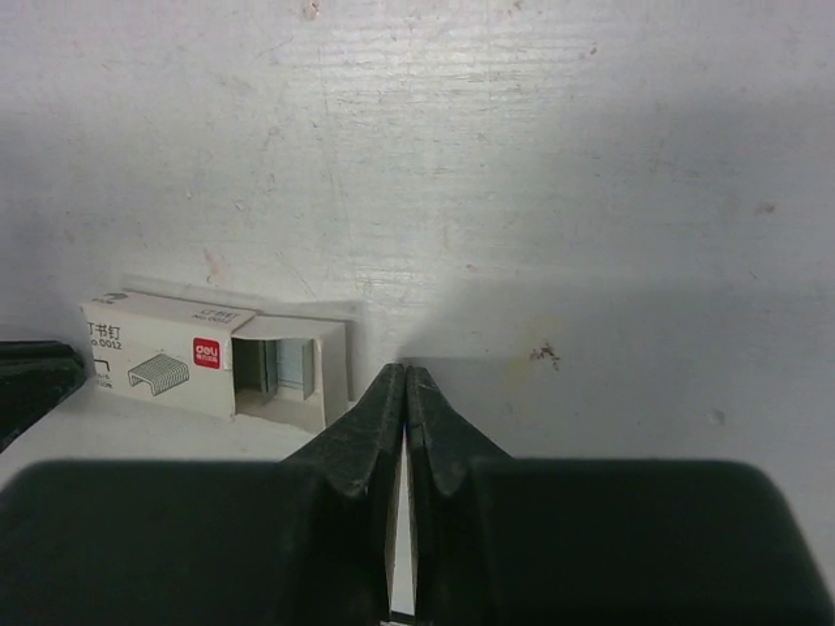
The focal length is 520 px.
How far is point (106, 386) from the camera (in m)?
0.160
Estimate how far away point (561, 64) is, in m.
0.115
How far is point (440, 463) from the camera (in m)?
0.077
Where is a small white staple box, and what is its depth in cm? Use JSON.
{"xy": [222, 361], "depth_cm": 14.4}
